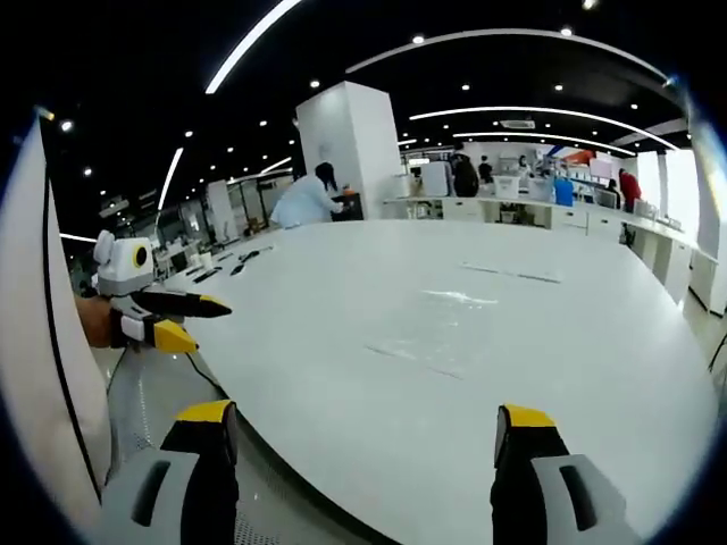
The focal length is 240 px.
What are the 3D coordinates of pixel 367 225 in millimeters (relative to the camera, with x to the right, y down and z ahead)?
(14, -367, 1292)

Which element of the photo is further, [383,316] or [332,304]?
[332,304]

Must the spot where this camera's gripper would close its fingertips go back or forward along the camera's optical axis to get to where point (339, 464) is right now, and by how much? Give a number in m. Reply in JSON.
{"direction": "forward", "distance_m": 0.067}

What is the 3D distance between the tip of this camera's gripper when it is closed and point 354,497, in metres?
0.138

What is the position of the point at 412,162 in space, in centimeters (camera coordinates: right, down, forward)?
(121.4, -327.1, 537.8)

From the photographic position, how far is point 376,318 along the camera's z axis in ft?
1.426

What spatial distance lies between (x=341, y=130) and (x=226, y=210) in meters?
4.219

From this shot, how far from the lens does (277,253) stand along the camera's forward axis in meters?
1.052

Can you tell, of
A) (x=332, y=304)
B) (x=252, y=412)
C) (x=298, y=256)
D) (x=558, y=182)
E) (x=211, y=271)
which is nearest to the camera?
(x=252, y=412)

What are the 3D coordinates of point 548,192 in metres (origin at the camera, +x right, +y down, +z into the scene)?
(1.890, -1.028, 1.785)

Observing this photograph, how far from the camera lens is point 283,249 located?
110.5cm

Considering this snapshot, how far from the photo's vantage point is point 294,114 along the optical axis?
10.843 ft

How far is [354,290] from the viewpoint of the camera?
1.833 feet

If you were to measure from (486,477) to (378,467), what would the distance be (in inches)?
4.17

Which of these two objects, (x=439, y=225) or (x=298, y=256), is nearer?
(x=298, y=256)

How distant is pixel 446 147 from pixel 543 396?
6.575 m

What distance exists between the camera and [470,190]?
7.248ft

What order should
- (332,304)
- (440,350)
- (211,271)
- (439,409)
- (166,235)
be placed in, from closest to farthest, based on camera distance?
(439,409)
(440,350)
(332,304)
(211,271)
(166,235)

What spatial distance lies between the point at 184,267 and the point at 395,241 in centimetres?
507.9

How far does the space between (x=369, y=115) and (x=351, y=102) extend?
1.136ft

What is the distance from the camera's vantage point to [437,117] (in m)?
4.369

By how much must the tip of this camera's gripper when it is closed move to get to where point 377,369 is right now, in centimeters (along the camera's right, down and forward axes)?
(0.6, 5.1, 18.9)

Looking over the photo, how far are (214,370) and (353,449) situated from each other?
0.961 feet

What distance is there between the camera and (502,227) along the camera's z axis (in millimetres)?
913

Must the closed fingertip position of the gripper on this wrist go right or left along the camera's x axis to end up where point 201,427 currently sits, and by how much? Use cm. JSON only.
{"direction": "left", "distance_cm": 7.5}

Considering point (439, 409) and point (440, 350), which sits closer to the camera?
point (439, 409)

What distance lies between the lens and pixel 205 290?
772mm
